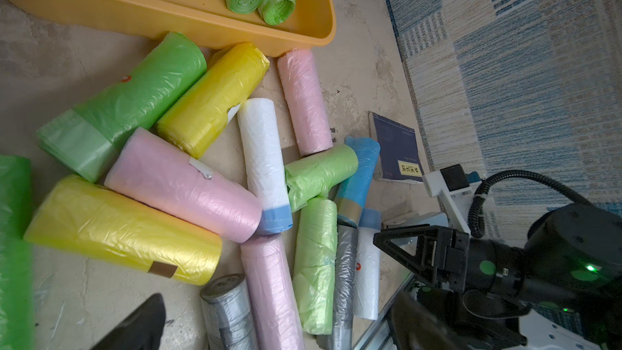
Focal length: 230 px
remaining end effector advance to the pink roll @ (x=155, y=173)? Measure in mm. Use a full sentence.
For the fingertips to be even with the pink roll @ (x=155, y=173), the arm must advance 97 millimetres.
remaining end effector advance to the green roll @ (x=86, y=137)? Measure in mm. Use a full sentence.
For the fingertips to be even with the green roll @ (x=86, y=137), the arm must advance 95 millimetres.
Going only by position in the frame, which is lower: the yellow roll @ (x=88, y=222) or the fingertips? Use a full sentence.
In the frame, the fingertips appear lower than the yellow roll @ (x=88, y=222).
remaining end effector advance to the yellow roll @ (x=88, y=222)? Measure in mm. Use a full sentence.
For the fingertips to be even with the yellow roll @ (x=88, y=222), the arm must advance 62 millimetres.
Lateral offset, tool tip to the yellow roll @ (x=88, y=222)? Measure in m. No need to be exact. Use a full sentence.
To line the gripper up with the yellow roll @ (x=88, y=222), it needs to move 0.13 metres to the left.
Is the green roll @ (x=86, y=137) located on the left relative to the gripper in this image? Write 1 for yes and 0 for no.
1
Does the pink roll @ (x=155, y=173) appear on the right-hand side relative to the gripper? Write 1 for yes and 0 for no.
0
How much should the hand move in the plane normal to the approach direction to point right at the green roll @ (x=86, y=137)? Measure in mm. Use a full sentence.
In the tool frame, pointing the fingers straight at the green roll @ (x=86, y=137) calls for a shift of 139 millimetres to the left and 33 millimetres up.
